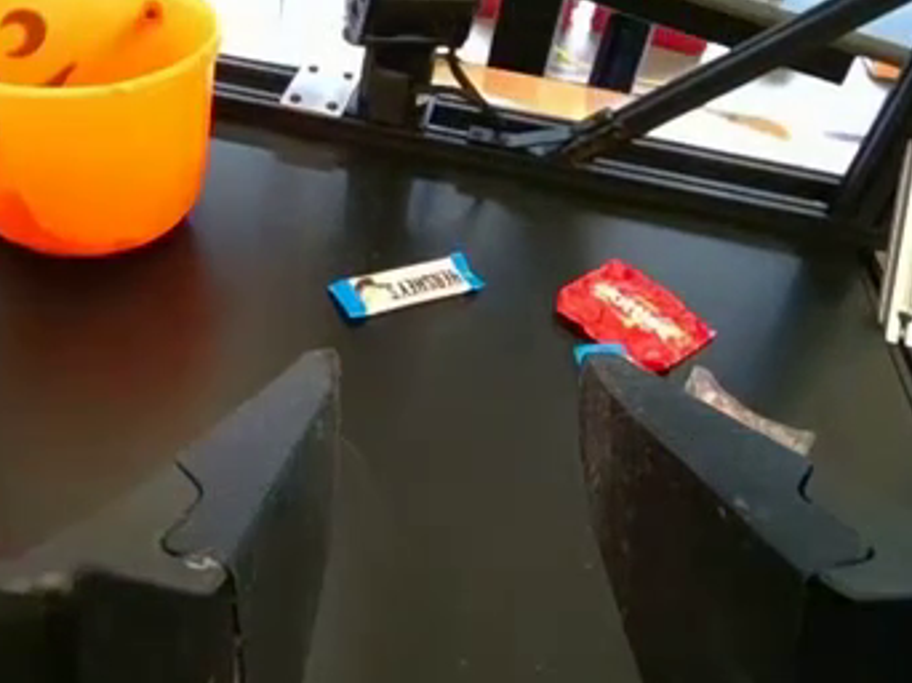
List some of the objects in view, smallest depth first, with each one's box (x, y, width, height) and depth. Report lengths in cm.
- red candy wrapper: [557, 261, 158, 113]; 54.9 cm
- Hershey's candy bar: [328, 253, 155, 67]; 55.6 cm

